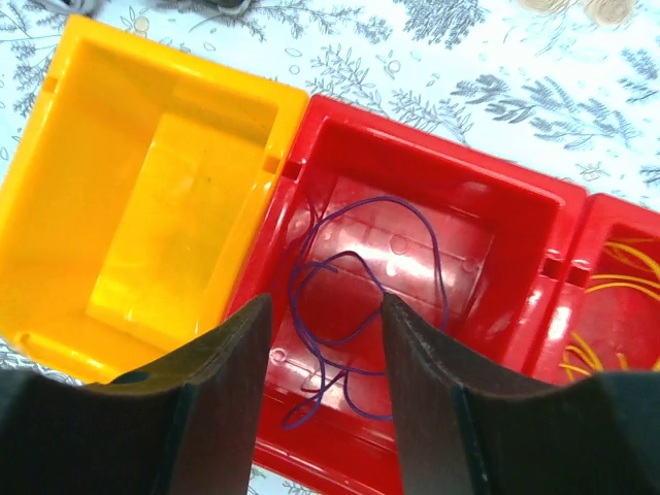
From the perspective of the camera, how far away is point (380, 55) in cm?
24.9

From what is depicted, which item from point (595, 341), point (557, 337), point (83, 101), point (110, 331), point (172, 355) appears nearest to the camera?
point (172, 355)

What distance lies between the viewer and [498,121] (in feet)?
0.79

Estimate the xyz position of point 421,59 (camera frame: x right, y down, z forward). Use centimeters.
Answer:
(5.6, -11.8, 24.6)

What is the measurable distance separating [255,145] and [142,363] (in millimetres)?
142

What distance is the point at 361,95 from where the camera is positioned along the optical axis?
9.78 inches

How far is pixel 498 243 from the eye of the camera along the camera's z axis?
8.53 inches

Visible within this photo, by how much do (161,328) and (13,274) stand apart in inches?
3.25

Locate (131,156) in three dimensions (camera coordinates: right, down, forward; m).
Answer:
(-0.120, -0.058, 0.244)

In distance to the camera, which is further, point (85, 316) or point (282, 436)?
point (85, 316)

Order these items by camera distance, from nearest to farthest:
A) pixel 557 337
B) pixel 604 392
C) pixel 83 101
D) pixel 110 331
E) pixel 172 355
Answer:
pixel 604 392 < pixel 172 355 < pixel 557 337 < pixel 83 101 < pixel 110 331

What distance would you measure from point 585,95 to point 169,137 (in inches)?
9.96

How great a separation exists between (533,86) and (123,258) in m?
0.27

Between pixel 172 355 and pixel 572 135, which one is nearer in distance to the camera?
pixel 172 355

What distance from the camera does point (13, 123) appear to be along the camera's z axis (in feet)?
0.89

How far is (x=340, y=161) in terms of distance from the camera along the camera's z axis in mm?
210

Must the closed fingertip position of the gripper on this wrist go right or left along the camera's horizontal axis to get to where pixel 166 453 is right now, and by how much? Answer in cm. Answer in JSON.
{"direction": "left", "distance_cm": 2.2}

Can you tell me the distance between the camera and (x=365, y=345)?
23.8cm

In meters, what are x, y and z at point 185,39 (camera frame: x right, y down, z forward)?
(-0.095, -0.139, 0.263)

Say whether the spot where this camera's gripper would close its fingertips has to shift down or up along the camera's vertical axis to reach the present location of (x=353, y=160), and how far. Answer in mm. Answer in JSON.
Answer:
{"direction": "up", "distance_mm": 65}

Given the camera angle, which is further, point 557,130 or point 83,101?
point 557,130

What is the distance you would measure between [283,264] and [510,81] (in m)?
0.17

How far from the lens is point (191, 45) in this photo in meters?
0.26

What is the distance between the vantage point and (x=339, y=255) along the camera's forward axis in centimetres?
24.1

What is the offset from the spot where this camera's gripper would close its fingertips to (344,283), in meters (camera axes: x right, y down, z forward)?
(0.010, -0.001, 0.092)

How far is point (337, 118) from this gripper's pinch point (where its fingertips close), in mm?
77

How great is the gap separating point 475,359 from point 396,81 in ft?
0.67
